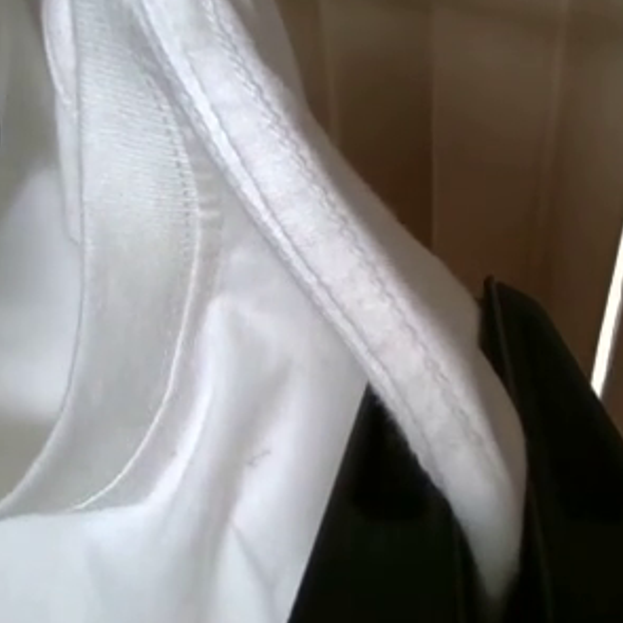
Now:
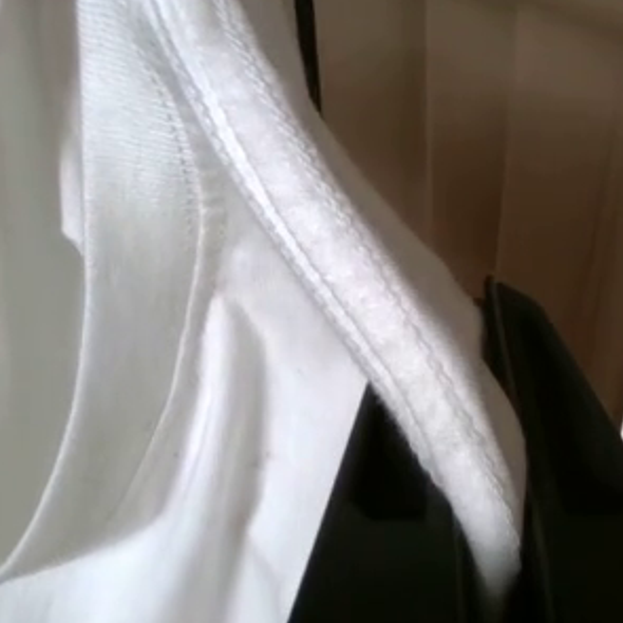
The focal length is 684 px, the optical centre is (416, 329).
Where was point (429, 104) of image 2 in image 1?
[338, 110]
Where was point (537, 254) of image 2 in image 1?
[473, 256]
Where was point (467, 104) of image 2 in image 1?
[382, 107]
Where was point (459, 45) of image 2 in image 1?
[367, 45]
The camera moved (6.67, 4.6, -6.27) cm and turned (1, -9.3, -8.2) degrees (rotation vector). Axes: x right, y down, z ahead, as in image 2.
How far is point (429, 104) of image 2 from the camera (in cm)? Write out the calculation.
In image 1: (338, 110)
Lens distortion: small
With the camera's turn undone = (338, 110) rotated by (-1, 9.3, 8.2) degrees = (480, 123)
Shift in x = 480 - 429 = 51 px
Pixels from centre = 480 - 416 = 64 px
Depth = (focal length · move right - pixels from centre · move ahead) / shift = (684 · 6.67 - 64 · (-6.27)) / 51 = (4562.28 - (-401.28)) / 51 = 4963.56 / 51 = 97.3 cm
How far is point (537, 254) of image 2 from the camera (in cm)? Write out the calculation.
In image 1: (473, 256)
Lens distortion: small
With the camera's turn undone = (473, 256) rotated by (-1, 9.3, 8.2) degrees = (596, 283)
Shift in x = 596 - 537 = 59 px
Pixels from centre = 596 - 416 = 180 px
Depth = (focal length · move right - pixels from centre · move ahead) / shift = (684 · 6.67 - 180 · (-6.27)) / 59 = (4562.28 - (-1128.6)) / 59 = 5690.88 / 59 = 96.5 cm
